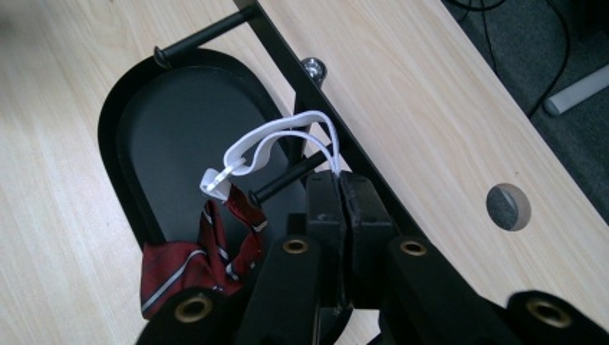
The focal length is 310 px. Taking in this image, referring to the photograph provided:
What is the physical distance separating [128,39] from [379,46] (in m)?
0.270

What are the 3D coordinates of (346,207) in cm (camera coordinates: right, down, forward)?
(1.2, 1.0, 8.7)

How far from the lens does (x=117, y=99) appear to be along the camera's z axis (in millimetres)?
291

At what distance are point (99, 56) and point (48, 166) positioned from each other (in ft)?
0.391

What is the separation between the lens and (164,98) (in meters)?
0.309

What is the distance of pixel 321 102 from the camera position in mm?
105

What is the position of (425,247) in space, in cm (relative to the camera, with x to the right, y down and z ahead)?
(2.7, 1.7, 7.0)

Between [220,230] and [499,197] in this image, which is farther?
[499,197]

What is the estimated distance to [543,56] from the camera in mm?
1209

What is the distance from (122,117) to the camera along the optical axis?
0.301 m

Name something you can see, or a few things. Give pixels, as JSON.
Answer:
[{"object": "peg", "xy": [283, 178]}]

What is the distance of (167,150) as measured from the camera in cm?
29.8

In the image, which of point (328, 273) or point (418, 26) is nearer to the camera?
point (328, 273)

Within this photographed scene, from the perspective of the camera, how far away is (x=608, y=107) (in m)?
1.175

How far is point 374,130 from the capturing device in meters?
0.326

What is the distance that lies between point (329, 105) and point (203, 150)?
9.09 inches

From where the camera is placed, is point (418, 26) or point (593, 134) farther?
point (593, 134)

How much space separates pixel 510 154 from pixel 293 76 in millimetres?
309
